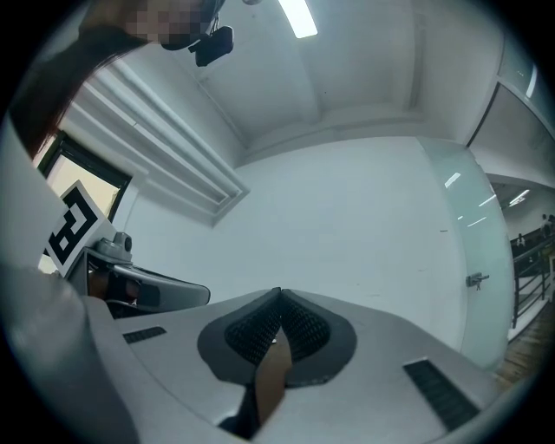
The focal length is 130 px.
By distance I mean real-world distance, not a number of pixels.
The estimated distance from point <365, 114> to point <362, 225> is 2.11 meters.
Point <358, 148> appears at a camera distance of 1.26 meters.
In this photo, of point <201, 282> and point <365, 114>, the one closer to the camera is point <201, 282>.
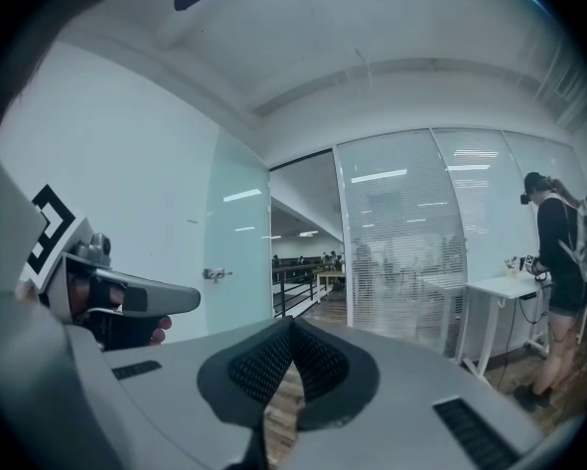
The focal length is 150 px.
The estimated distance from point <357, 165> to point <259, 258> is 1.66 meters.
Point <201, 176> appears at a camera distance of 1.26 meters.
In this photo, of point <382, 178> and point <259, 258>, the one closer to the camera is point <382, 178>.
